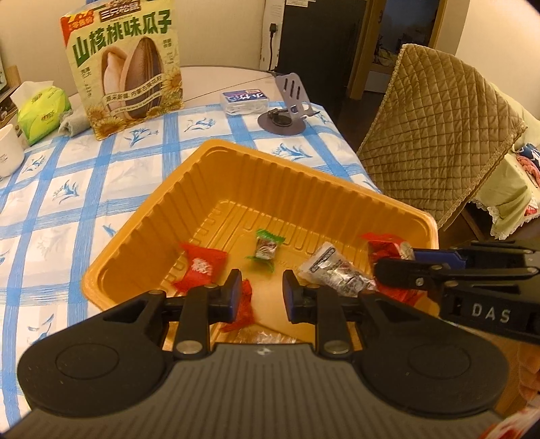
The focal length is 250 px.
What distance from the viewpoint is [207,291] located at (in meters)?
0.095

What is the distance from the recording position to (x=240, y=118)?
0.443 metres

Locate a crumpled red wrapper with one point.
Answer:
(244,306)

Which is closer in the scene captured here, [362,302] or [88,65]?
[362,302]

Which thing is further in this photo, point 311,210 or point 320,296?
point 311,210

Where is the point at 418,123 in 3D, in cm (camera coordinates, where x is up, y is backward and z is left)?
(26.3, -60.4, -45.1)

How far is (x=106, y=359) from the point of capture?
1.87 inches

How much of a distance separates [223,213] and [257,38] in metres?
0.997

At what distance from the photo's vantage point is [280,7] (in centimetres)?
62.8

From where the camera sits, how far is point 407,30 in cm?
275.9

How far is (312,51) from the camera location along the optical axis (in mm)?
728

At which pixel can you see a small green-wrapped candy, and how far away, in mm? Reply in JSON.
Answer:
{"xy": [267, 248], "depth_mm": 251}

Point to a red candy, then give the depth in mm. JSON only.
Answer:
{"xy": [201, 267], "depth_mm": 215}

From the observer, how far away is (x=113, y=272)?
0.570 feet

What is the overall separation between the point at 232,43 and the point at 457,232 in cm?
171.1

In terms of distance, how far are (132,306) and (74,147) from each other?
1.467 feet

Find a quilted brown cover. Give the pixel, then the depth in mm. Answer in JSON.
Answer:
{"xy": [439, 128], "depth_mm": 545}

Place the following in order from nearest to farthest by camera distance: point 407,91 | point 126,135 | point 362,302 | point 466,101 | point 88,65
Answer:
1. point 362,302
2. point 88,65
3. point 126,135
4. point 466,101
5. point 407,91

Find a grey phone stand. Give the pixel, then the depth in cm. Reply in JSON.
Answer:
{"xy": [290, 109], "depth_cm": 38.1}

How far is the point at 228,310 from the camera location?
93 millimetres

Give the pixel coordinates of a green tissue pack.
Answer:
(42, 113)

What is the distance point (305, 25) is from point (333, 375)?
2.956 ft

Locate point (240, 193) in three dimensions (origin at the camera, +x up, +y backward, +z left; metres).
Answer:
(0.024, -0.298, 0.028)
